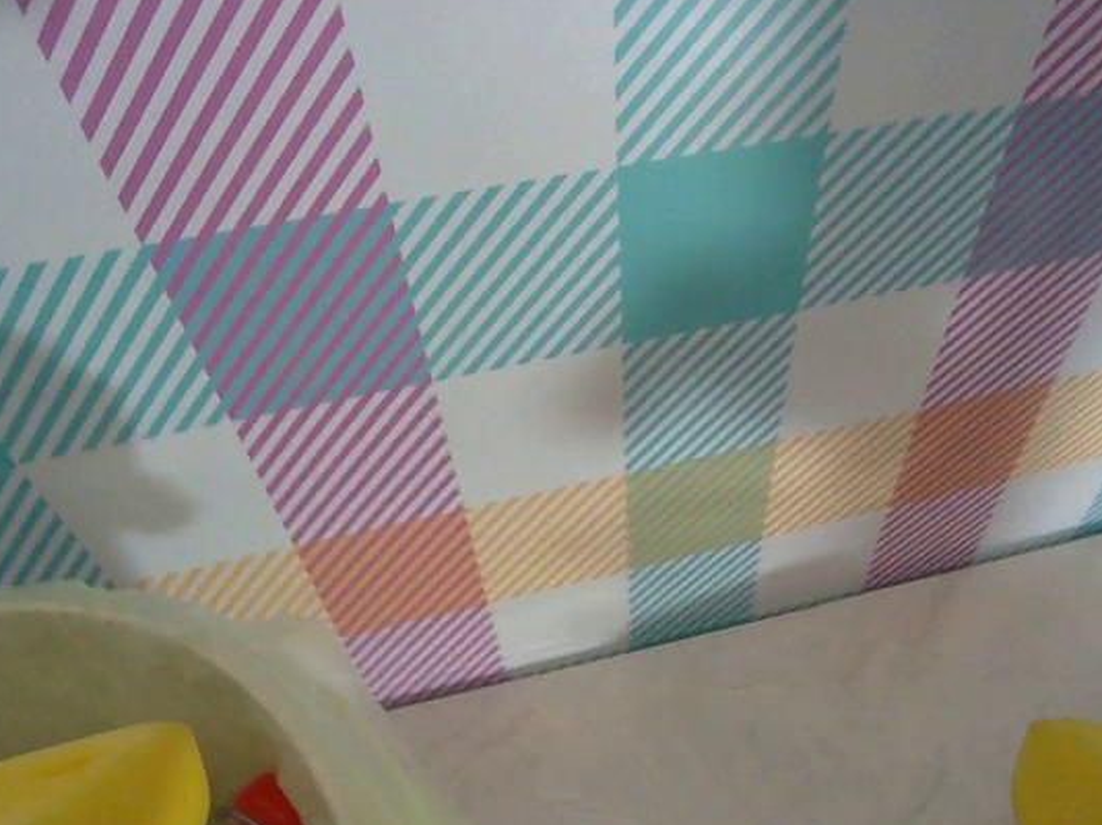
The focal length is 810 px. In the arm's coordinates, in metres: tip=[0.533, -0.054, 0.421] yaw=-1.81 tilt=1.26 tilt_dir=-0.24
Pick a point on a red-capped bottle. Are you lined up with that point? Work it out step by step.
Red-capped bottle: at (267, 817)
Where the gripper would land if it went straight down: below the image
Offset right in the image: about -0.107 m
Offset up in the image: about 0.058 m
Image right, in the arm's axes = (cos(yaw), sin(yaw)) = (cos(-1.81), sin(-1.81)) = (-0.237, -0.972)
Image up, in the arm's axes = (-sin(yaw), cos(yaw)) = (0.972, -0.237)
Move = offset right * image right + offset up * image up = -0.107 * (-0.237, -0.972) + 0.058 * (0.972, -0.237) = (0.082, 0.090) m
Target = tip + move = (0.533, -0.054) + (0.082, 0.090) = (0.615, 0.036) m
Length of the move = sqrt(0.082^2 + 0.090^2) = 0.122 m
Lined up (within 0.02 m)? 0.122 >= 0.02, so no
